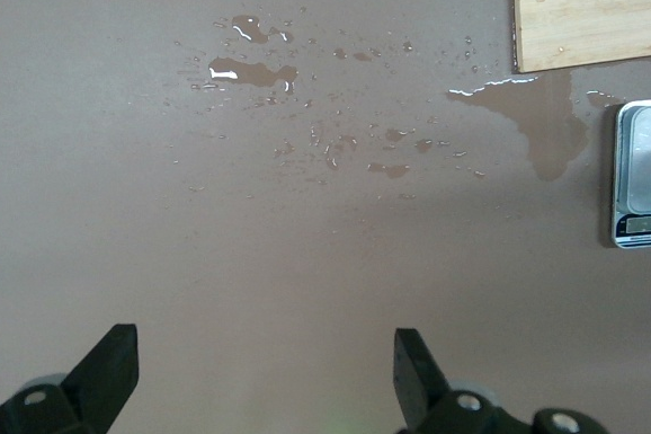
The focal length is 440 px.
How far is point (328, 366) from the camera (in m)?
0.663
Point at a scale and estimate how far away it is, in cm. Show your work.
Pixel: (632, 174)
Opposite edges: (631, 103), (631, 247)
Span in pixels = 247 - 103 = 144 px
Real span ≈ 20.0 cm
Distance from the camera = focal length · real span / span in pixels = 440 · 20.0 / 144 = 61.1 cm
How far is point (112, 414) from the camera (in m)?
0.130
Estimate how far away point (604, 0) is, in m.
0.550
